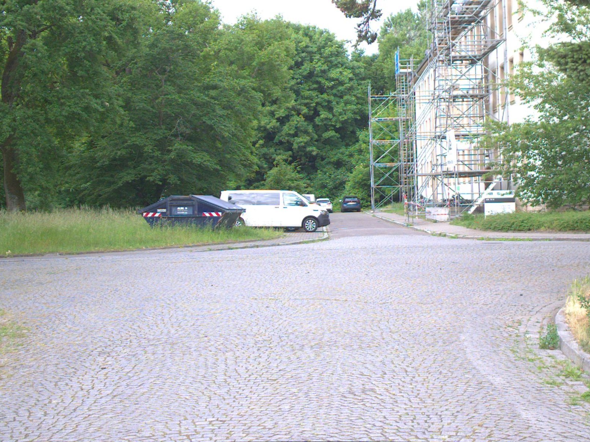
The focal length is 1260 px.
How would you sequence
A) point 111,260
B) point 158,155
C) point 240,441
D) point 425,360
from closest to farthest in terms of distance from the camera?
point 240,441 < point 425,360 < point 111,260 < point 158,155

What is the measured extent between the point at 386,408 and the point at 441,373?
6.01 ft

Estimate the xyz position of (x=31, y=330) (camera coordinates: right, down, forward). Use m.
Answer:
(-3.42, 1.41, 16.46)

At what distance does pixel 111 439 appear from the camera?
8.48 meters

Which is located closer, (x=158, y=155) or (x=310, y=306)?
(x=310, y=306)

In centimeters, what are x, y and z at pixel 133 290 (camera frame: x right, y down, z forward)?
(-281, 121, 2210)

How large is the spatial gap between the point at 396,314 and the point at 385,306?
127cm

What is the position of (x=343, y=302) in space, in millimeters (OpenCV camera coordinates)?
(709, 1168, 18269)

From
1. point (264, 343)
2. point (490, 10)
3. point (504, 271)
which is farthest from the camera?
point (490, 10)

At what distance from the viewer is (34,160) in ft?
193

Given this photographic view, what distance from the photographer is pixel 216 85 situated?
76414 mm

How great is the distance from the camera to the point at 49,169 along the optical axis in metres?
58.9

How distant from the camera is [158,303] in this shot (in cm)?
1940

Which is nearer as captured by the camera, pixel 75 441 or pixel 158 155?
pixel 75 441

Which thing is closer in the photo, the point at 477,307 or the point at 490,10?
the point at 477,307

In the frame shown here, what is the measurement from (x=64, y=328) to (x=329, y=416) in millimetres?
8117

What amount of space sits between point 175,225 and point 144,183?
106 ft

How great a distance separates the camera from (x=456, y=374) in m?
11.2

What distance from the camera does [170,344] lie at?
45.9 ft

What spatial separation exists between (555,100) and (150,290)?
29367mm

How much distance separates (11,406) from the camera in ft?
33.7

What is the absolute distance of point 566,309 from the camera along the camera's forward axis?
17.3 m

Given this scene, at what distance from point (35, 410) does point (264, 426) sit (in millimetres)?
2160
